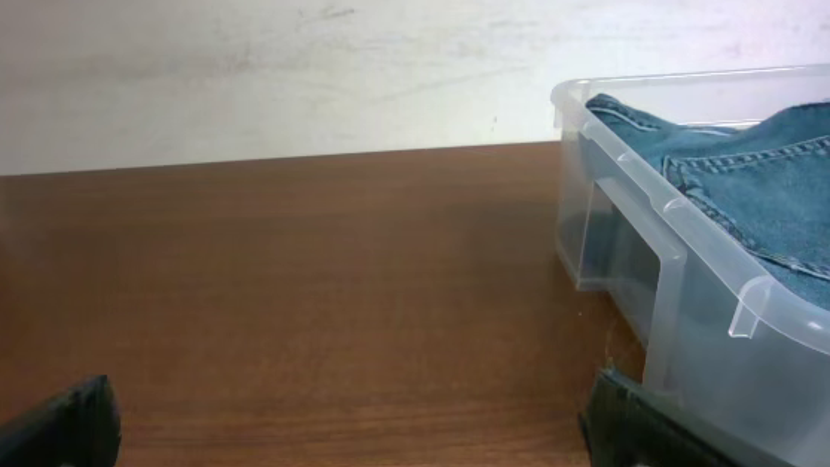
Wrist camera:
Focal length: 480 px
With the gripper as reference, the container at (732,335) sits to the right.
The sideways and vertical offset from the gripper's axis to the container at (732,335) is 14.2 cm right and 4.3 cm down.
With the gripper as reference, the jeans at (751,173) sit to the right.
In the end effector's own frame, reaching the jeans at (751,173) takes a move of 24.7 cm right, 2.9 cm down and 21.2 cm forward.
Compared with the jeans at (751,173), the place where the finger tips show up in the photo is lower.
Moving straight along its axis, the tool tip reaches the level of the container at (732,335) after 7.2 cm.
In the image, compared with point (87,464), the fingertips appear higher.
